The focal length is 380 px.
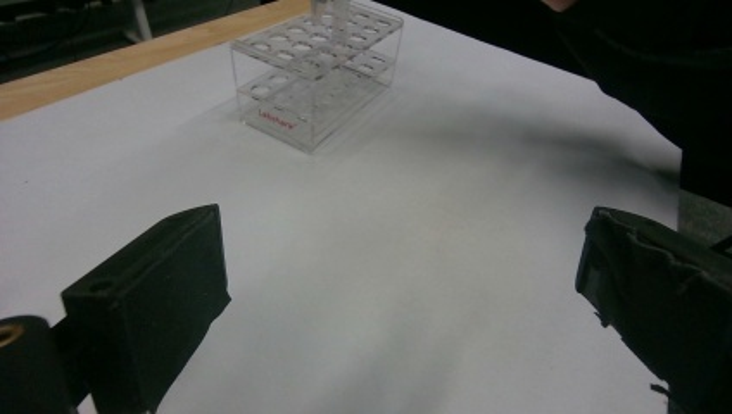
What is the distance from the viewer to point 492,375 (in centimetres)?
21.0

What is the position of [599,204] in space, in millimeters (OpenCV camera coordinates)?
(203, -3, 324)

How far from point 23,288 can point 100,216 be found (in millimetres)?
59

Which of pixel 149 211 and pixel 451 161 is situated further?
pixel 451 161

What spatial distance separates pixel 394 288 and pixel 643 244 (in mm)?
180

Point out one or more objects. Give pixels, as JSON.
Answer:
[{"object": "clear rack", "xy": [315, 73]}]

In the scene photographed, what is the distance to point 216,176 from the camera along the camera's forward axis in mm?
292

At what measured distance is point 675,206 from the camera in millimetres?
333

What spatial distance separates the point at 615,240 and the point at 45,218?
1.024 ft

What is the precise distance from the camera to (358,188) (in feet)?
0.99

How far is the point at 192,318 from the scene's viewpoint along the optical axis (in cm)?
7.7

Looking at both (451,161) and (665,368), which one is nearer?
(665,368)

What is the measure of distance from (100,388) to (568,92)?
1.743 feet

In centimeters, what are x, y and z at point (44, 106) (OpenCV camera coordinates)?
(-30.7, -9.7, 35.4)

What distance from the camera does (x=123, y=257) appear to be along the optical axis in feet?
0.22

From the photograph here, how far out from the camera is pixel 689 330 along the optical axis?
64 millimetres

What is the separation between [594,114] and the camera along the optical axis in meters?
0.43
